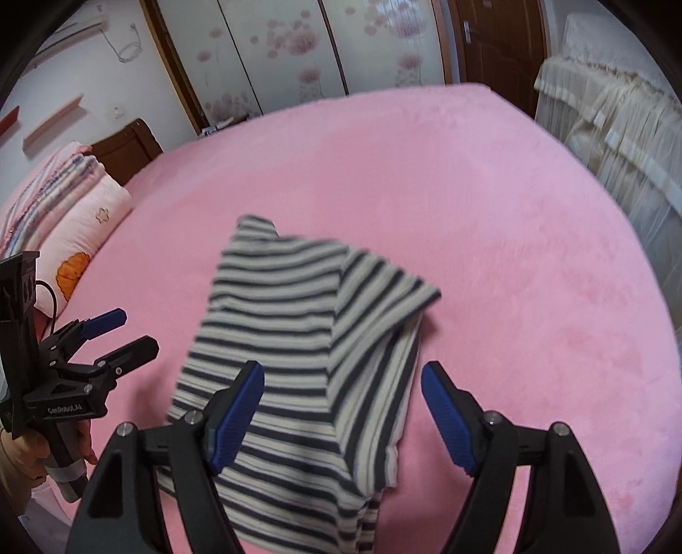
Say the depth of the surface at <226, 325>. 264mm
Which is more close to camera, the surface at <279, 430> or the surface at <165, 188>? The surface at <279, 430>
For the surface at <239, 474> and the surface at <324, 96>, whose distance to the camera is larger? The surface at <324, 96>
Camera distance of the surface at <235, 331>? 256mm
I want to know how far the surface at <215, 267> is from the camera. 348mm
Please give distance of the surface at <165, 188> from the surface at <324, 96>. 1393mm
what's the real distance the surface at <235, 331> to the surface at <226, 325> 17mm
From the surface at <239, 474>, how far is the surface at <215, 267>? 278mm
